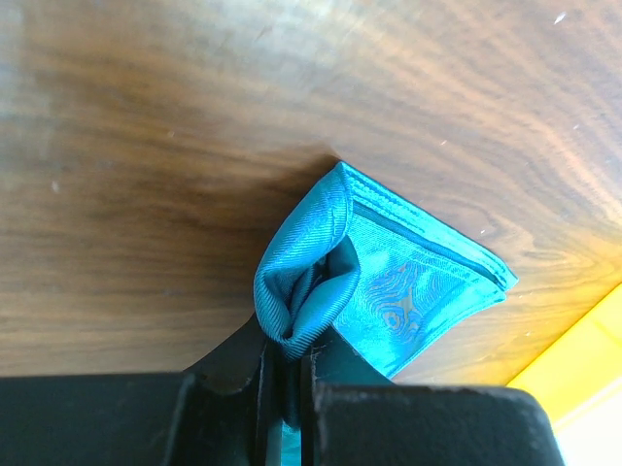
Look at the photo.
**Note to self: check how much farther pixel x=558, y=115 is from the camera than pixel x=358, y=156. (Unit: centimeters)**
2.7

**How far off is pixel x=212, y=229 from pixel x=170, y=349 (centimeters)?**
6.1

**Estimate how far from the lens pixel x=219, y=96 is. (Unit: centimeters)**
8.8

**I want to know how far pixel x=212, y=229 is from the camera. (Unit: centimeters)**
11.4

**Camera distance of pixel x=170, y=349 (centimeters)?**
14.6

**Determine the distance from pixel x=582, y=29 to pixel x=358, y=156. (Unit: centimeters)**
8.4

